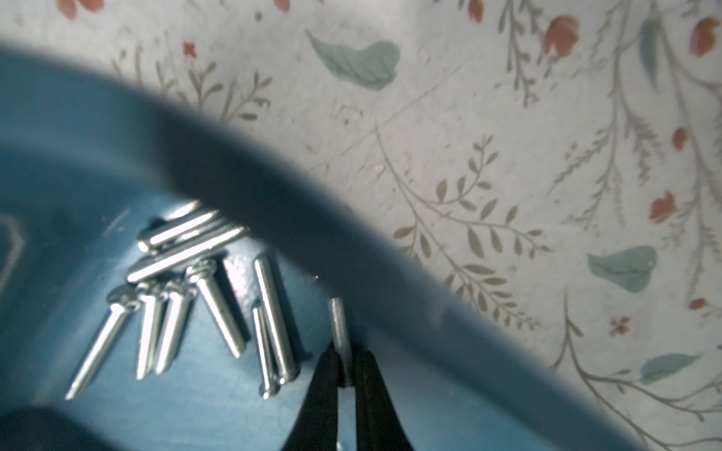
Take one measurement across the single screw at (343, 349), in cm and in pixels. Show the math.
True span ≈ 3.4 cm
Edge pixels: (334, 297), (350, 387)
Span in the image = √((350 − 334)² + (387 − 297)²) = 91 px
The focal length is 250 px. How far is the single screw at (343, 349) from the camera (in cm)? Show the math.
Distance = focal length × true span / span in the image = 250 × 3.4 / 91 = 9.3 cm
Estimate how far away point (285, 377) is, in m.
0.093
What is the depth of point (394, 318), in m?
0.096
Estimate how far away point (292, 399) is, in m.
0.099
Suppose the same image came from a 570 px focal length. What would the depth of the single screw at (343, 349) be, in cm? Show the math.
Distance = focal length × true span / span in the image = 570 × 3.4 / 91 = 21.3 cm
